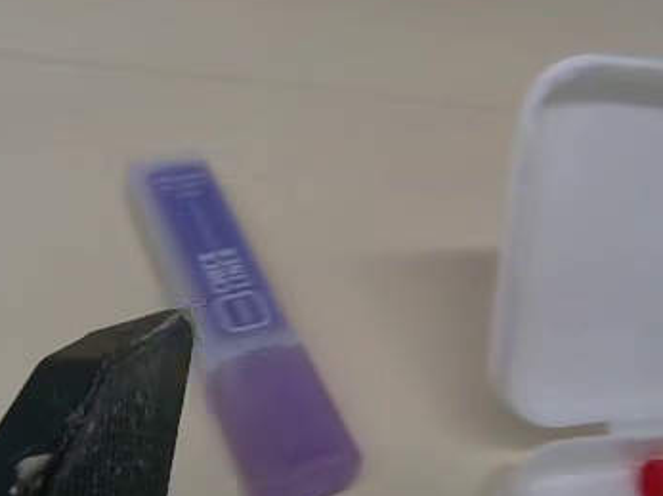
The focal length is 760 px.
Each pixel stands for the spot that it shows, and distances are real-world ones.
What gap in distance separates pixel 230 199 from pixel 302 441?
9.6 cm

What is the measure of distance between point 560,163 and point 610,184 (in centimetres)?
1.5

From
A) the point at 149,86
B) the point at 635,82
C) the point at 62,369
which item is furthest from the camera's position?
the point at 149,86

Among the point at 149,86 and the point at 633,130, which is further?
the point at 149,86

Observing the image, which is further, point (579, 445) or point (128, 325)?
point (579, 445)

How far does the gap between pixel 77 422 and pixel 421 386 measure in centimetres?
14.7

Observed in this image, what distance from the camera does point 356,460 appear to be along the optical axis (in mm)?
182

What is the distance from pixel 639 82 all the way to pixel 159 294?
0.14 m

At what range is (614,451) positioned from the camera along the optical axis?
0.19m

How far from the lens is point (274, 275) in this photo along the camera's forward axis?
225mm

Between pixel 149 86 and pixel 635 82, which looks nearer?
pixel 635 82

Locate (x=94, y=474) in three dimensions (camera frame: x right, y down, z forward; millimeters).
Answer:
(-21, 21, 70)

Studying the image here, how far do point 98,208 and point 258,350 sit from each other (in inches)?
3.07

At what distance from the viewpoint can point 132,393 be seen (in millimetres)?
81

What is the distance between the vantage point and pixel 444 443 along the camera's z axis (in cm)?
19.4

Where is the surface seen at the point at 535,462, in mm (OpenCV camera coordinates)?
(51, 54, 184)

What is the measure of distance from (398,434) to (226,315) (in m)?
0.05

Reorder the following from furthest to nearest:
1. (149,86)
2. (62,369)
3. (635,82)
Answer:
(149,86) → (635,82) → (62,369)

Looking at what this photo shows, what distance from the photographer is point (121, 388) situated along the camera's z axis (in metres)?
0.08

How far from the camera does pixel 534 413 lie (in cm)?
18.0

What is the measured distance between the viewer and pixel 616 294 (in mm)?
180

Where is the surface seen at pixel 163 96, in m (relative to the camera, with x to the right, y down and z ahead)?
(-0.060, -0.055, 0.282)

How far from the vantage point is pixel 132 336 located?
0.09 m
